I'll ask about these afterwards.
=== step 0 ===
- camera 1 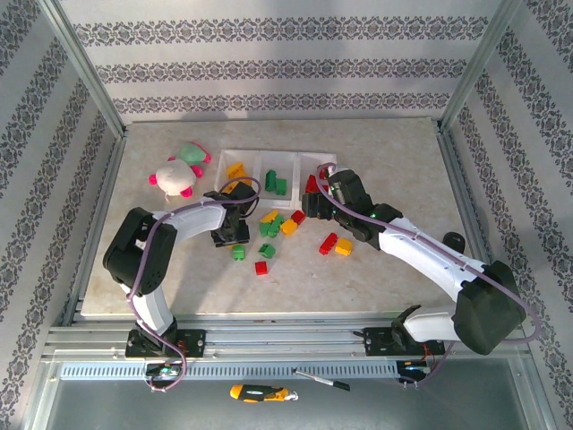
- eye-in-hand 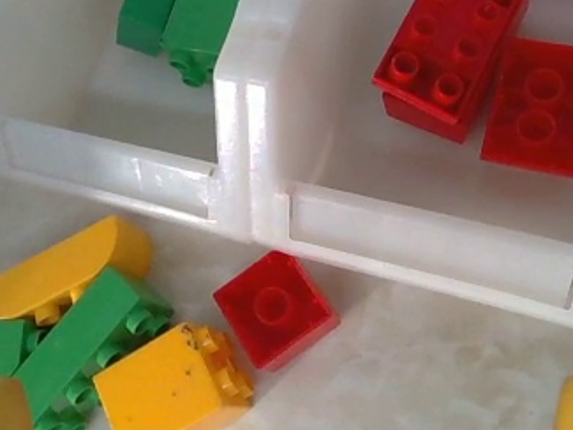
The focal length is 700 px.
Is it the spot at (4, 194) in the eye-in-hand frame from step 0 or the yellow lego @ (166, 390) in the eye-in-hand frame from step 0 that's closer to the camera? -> yellow lego @ (166, 390) in the eye-in-hand frame from step 0
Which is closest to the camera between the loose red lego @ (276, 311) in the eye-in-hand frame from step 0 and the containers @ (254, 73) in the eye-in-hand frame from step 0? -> containers
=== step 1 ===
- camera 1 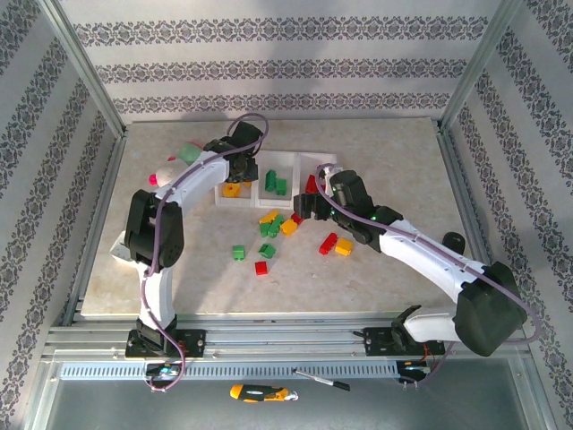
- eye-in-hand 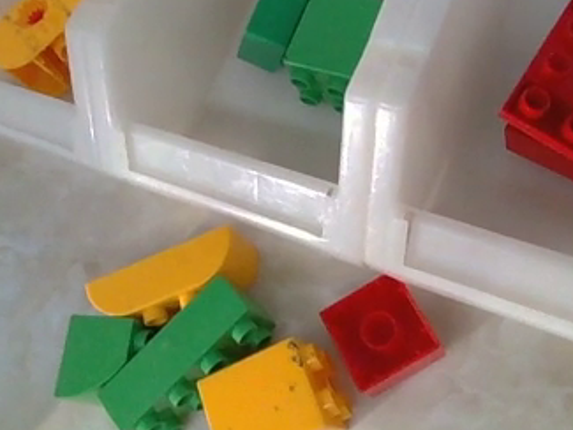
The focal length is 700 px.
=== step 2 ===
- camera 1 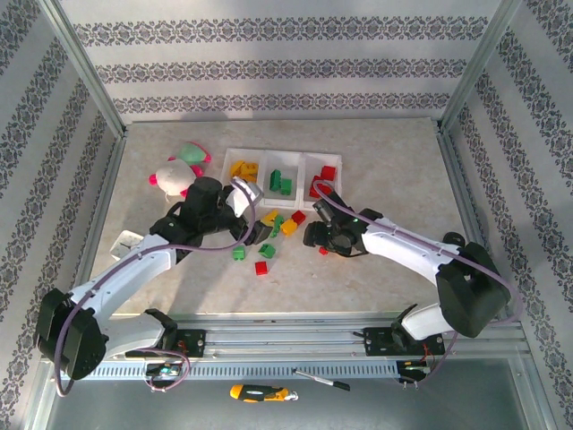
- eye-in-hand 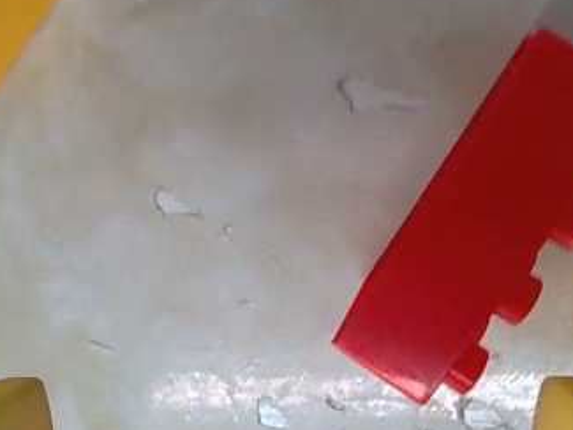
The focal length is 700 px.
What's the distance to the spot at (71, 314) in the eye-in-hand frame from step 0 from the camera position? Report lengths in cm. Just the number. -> 25
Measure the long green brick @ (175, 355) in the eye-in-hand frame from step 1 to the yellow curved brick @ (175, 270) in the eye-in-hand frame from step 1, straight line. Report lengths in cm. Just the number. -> 3
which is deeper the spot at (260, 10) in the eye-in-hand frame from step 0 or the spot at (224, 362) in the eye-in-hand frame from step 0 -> spot at (224, 362) in the eye-in-hand frame from step 0
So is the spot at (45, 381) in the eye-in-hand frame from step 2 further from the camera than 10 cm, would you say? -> yes
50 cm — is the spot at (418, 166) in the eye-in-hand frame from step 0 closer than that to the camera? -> yes
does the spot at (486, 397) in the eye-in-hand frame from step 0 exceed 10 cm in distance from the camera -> yes
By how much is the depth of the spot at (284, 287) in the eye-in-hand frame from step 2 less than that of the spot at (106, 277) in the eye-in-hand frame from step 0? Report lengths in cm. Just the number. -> 10
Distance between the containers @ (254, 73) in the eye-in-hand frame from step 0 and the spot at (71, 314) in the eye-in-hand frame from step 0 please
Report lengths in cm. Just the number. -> 11
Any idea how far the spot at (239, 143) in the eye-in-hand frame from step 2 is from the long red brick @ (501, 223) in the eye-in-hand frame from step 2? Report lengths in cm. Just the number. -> 6
